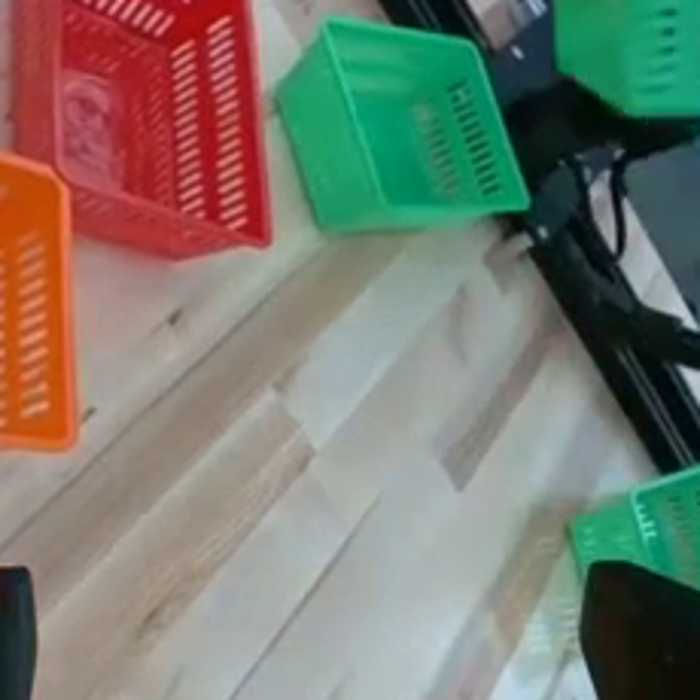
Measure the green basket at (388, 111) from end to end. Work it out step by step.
Real size ~ 12.2 cm
Edges: (359, 21), (428, 226)
Size in the image = sqrt((428 - 359)**2 + (226 - 21)**2) = 216 px
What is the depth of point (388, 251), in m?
0.614
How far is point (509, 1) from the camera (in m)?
0.807
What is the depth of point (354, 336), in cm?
57.2
